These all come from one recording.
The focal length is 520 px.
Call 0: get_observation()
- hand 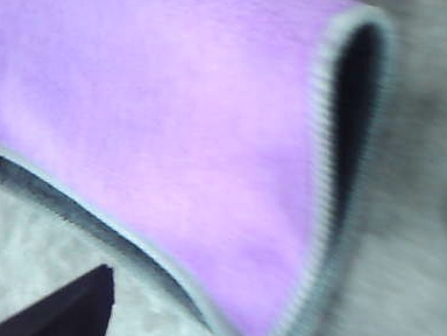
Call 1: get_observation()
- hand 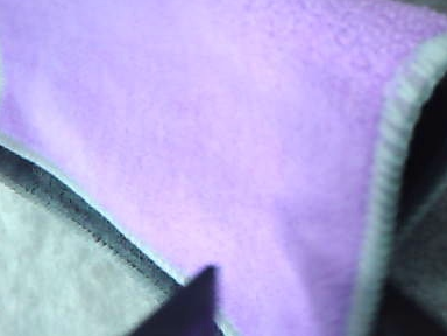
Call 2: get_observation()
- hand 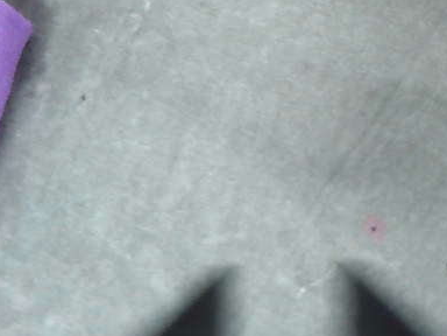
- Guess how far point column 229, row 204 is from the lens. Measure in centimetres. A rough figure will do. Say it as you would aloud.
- twenty-five centimetres
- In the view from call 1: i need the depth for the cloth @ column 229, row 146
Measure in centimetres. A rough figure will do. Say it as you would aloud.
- fifteen centimetres
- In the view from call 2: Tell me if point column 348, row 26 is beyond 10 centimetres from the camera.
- yes
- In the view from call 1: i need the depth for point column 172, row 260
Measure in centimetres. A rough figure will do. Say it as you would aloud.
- eighteen centimetres
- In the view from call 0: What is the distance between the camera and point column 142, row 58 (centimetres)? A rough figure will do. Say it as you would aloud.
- twenty centimetres
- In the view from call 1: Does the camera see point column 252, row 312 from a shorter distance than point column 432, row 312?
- no
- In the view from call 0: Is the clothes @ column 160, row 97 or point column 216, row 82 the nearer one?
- point column 216, row 82
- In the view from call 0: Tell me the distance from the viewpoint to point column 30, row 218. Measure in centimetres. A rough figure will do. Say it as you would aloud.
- thirty centimetres
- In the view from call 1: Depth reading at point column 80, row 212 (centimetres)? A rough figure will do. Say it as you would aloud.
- twenty-four centimetres
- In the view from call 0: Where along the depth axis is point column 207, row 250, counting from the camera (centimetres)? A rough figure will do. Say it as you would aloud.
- eighteen centimetres
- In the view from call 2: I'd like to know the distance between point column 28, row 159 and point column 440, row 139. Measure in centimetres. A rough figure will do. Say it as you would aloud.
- twenty centimetres
